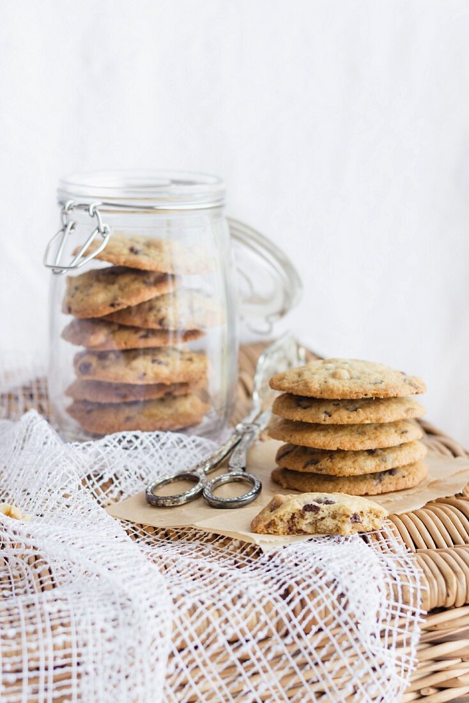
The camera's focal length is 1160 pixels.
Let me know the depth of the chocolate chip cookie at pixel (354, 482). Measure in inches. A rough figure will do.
23 inches
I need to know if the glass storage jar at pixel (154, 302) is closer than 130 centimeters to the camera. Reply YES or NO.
YES
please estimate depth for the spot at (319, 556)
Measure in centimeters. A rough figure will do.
52 centimeters
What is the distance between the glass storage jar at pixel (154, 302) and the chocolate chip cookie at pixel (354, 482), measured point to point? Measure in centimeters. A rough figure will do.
16 centimeters
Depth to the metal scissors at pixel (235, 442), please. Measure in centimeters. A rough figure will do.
65 centimeters
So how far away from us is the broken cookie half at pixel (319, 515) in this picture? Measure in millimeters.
539 millimeters
